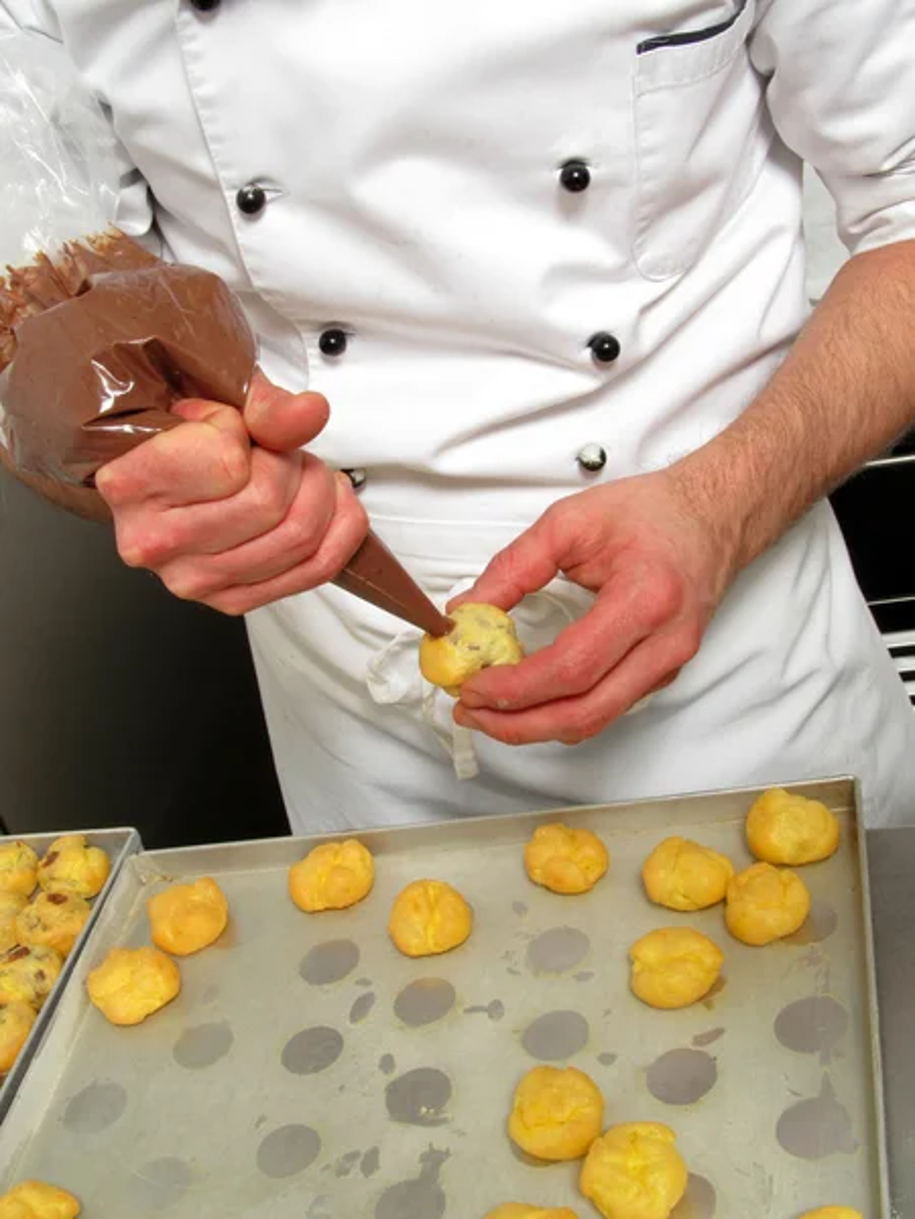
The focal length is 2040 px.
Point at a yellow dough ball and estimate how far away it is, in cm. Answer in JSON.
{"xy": [468, 647], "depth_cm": 98.3}
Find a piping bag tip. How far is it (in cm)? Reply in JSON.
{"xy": [391, 588], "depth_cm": 93.0}
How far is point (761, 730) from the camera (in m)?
1.15
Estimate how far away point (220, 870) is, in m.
1.04
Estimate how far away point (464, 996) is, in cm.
95.0
